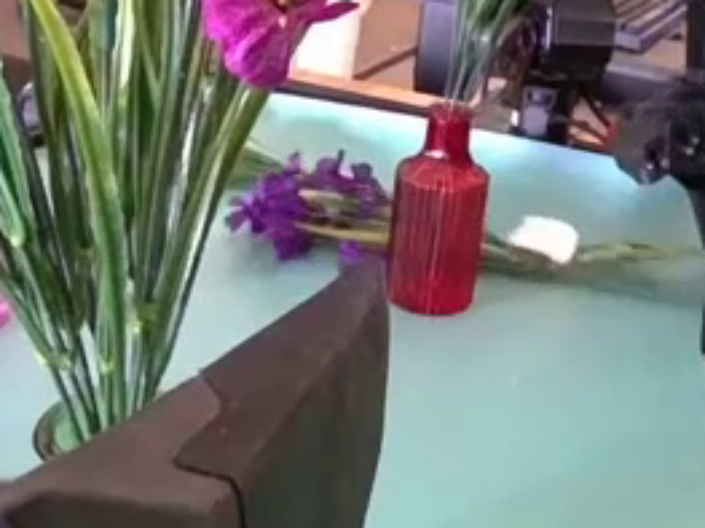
- Give me the width of the unlabelled red vase @ (440, 178), please. Round it. Tell me briefly.
- The physical width of the unlabelled red vase @ (440, 178) comes out to 5 centimeters.
- Give me a length estimate for the unlabelled red vase @ (440, 178). Round it. Tell me briefly.
- The maximum extent of the unlabelled red vase @ (440, 178) is roughly 13 centimeters.
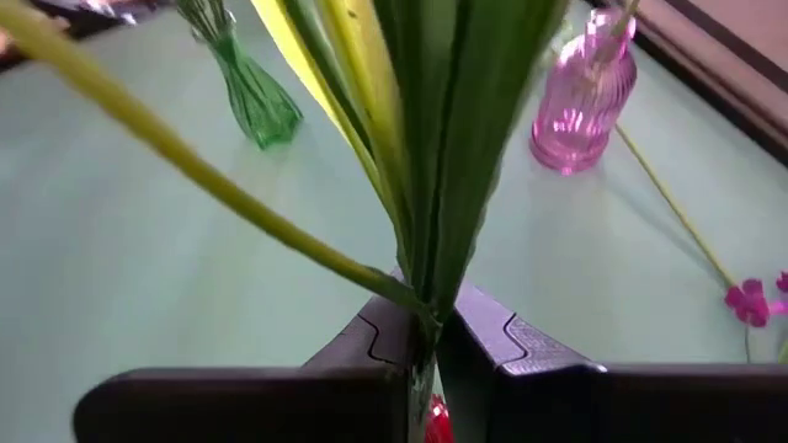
- Give me the width of the pink vase, please. Round it. Tell me briefly.
- The physical width of the pink vase comes out to 6 centimeters.
- Give me a length estimate for the purple flower @ (745, 300). Round it. Tell me briefly.
- The maximum extent of the purple flower @ (745, 300) is roughly 3 centimeters.
